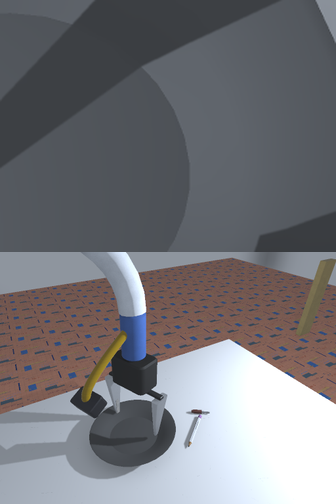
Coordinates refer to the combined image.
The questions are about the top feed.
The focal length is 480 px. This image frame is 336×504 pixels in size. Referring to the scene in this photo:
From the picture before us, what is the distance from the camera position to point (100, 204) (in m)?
0.139

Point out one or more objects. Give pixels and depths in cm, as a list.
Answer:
- plate (8, 133): 12.7 cm

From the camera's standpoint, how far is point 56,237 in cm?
14.0

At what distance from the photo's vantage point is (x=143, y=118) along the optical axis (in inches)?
5.20

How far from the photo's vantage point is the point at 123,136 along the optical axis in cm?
13.3

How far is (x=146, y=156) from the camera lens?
0.136 m
